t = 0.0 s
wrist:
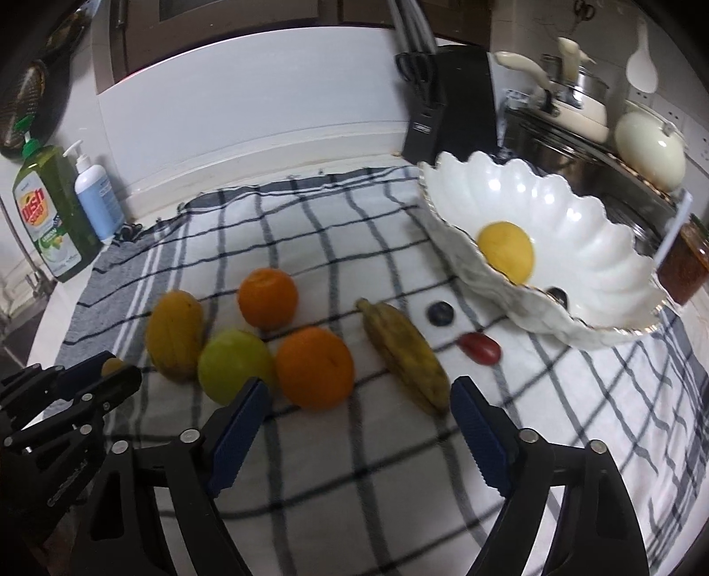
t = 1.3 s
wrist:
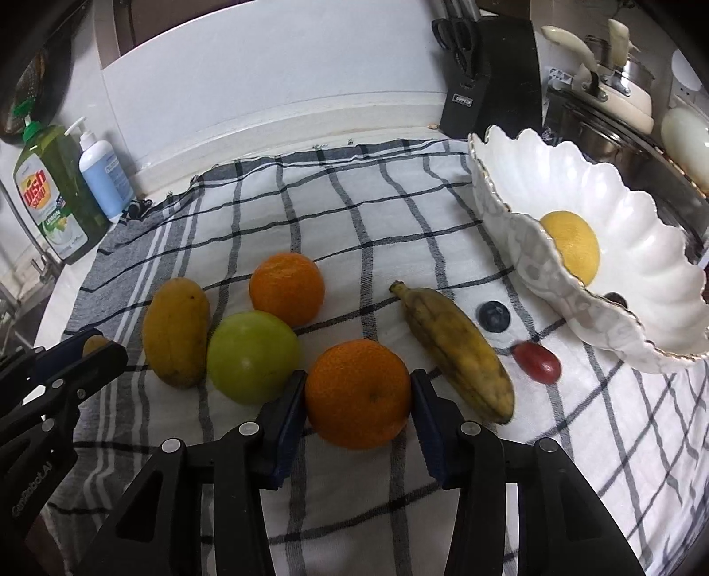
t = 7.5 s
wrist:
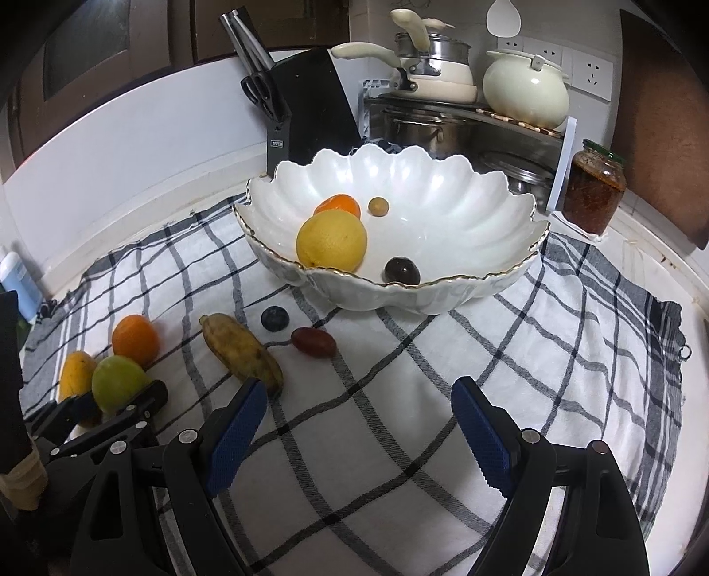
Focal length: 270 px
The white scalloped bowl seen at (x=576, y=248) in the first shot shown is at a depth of 25.8 centimeters.
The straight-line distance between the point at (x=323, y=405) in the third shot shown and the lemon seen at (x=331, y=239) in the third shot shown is 11.3 centimeters.
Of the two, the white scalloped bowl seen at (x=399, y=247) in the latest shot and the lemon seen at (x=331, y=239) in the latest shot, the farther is the white scalloped bowl.
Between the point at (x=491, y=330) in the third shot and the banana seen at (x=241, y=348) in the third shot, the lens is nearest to the banana seen at (x=241, y=348) in the third shot.
